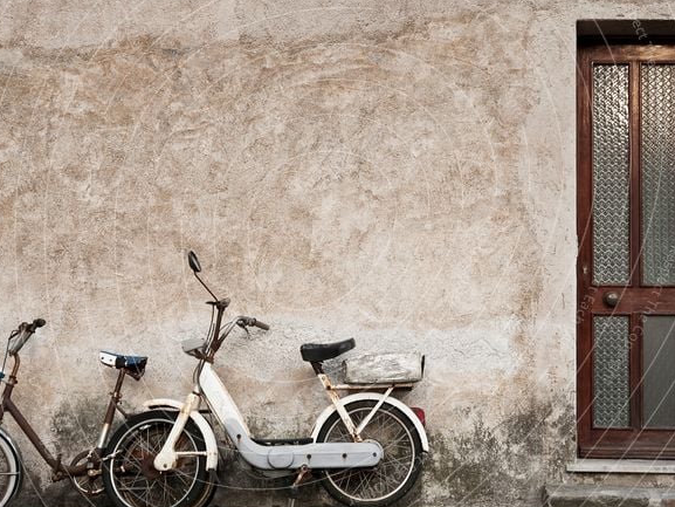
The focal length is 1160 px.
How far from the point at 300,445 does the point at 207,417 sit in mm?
617

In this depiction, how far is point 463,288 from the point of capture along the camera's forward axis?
6830 mm

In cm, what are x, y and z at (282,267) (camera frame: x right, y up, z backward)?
(-33, -8, -688)

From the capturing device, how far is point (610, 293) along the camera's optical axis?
6999mm

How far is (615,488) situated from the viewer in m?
6.63

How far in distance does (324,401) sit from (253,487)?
0.66m

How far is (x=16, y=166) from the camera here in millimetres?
6988

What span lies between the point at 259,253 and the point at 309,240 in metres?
0.31

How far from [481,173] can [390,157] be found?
1.79 ft

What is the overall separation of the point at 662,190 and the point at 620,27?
100cm

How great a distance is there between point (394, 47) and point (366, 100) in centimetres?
35

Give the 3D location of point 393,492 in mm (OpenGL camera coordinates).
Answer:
(319, -1358, -6601)

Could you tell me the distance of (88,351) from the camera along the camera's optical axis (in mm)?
6916

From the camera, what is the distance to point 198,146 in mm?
6933

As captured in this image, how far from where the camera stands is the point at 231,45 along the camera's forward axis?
695 centimetres

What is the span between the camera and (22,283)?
6966 mm

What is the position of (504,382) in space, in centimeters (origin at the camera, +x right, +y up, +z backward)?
(98, -75, -680)

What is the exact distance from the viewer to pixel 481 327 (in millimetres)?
6815
